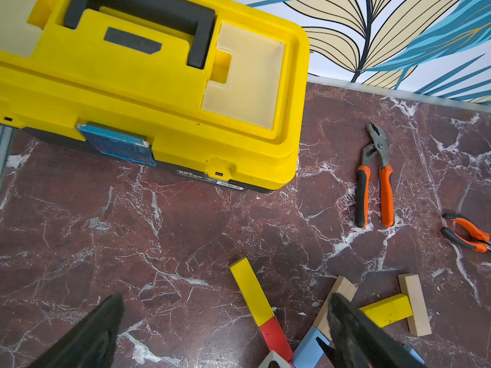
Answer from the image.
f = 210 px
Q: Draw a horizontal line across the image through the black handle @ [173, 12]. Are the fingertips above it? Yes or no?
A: no
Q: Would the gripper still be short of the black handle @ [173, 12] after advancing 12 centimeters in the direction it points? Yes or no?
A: yes
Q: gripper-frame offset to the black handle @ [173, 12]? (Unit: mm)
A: left 49 millimeters, up 134 millimeters and forward 190 millimeters
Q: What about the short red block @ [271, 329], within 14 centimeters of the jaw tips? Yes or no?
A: no
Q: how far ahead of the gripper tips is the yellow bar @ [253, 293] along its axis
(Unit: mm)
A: roughly 154 millimeters
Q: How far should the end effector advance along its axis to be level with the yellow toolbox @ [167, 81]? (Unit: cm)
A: roughly 14 centimeters
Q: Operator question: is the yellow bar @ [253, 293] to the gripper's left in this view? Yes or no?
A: no
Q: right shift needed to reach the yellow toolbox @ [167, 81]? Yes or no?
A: no
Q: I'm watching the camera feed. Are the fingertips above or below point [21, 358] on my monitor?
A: above
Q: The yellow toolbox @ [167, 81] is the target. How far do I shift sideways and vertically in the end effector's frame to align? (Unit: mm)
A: left 51 millimeters and up 79 millimeters
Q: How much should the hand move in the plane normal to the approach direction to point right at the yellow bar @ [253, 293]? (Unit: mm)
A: right 44 millimeters and down 197 millimeters
